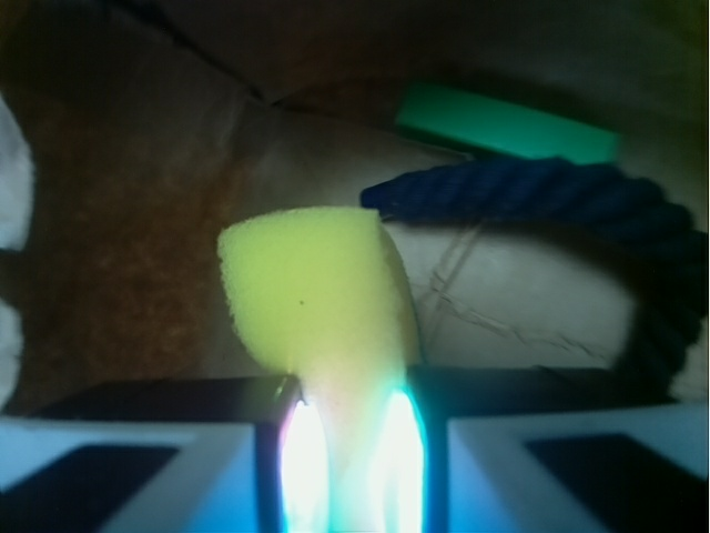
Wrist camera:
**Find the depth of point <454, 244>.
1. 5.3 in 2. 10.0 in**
1. 5.3 in

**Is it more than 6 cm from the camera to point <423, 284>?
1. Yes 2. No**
1. Yes

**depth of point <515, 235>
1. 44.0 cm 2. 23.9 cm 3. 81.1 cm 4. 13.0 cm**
4. 13.0 cm

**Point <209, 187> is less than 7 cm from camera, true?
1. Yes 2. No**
2. No

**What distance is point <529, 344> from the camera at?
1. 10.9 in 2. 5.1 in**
2. 5.1 in

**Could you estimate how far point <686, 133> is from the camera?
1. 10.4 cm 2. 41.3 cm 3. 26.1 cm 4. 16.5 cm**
1. 10.4 cm

